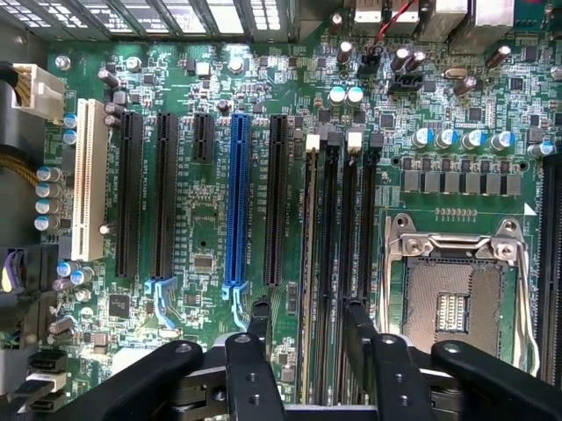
Find the distance between the ram near (310, 237) and the camera. Use a full sentence.
The distance from the camera to the ram near (310, 237) is 18.3cm.

the depth at the green motherboard near (192, 228)? Use a full sentence.
The camera sees the green motherboard near (192, 228) at a depth of 19.2cm.

I'd like the distance from the camera to pixel (509, 279). Use a full sentence.
In camera coordinates, pixel (509, 279) has a depth of 17.9cm.

the camera and pixel (134, 231) less than 12cm apart?
no

Next, the distance between the ram near (310, 237) and the green motherboard near (192, 228). Use a full sentence.
distance from the ram near (310, 237) to the green motherboard near (192, 228) is roughly 6.5cm

